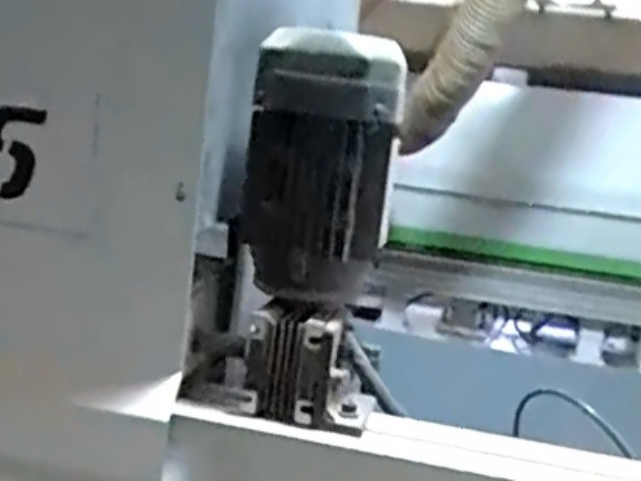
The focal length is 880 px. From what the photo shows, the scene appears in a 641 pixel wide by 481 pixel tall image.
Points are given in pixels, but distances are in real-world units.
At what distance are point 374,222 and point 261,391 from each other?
0.16 metres

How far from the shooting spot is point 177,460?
0.67 metres

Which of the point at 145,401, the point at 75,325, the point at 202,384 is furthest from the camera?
the point at 75,325

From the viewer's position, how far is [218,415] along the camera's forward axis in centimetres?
68.2

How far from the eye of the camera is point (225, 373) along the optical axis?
79.3 centimetres

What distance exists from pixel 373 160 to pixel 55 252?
1.194 ft

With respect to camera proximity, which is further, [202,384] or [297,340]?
[202,384]

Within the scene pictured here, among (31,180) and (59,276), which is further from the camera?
(59,276)

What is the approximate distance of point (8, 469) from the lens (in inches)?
27.52

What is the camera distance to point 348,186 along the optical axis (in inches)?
25.62

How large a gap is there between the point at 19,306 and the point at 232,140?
48.4 centimetres

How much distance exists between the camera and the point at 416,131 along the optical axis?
255.8cm

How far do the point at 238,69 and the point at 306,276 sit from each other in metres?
0.17

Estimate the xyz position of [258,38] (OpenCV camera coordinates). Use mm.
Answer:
(-48, -158, 688)

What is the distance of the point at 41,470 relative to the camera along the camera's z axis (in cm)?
69.5

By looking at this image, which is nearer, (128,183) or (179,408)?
(179,408)

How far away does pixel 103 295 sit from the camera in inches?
40.18

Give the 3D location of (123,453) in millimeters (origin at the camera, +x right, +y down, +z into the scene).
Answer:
(-152, 164, 677)

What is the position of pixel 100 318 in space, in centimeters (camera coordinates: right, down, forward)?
(-26.7, 9.5, 106.3)

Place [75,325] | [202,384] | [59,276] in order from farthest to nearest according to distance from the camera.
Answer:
[75,325], [59,276], [202,384]

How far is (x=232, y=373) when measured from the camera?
80.0 centimetres

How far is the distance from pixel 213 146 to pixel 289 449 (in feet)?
0.77

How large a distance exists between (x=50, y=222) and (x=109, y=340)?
1.272 feet
